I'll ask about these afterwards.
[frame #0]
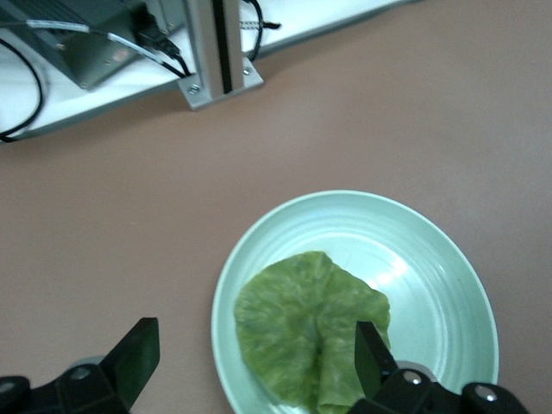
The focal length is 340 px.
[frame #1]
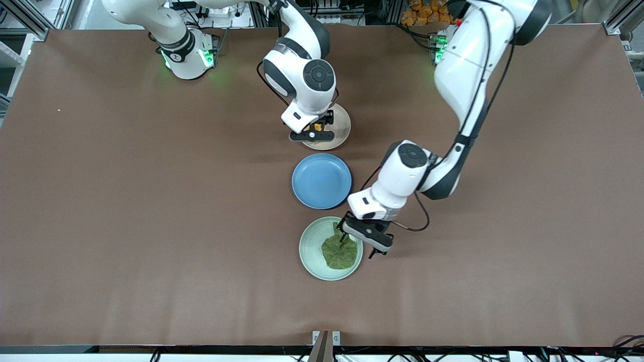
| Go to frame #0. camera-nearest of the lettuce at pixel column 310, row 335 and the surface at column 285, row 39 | lettuce at pixel column 310, row 335 |
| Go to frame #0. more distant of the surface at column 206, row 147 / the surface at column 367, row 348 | surface at column 206, row 147 |
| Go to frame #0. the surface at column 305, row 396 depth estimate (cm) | 22.3 |
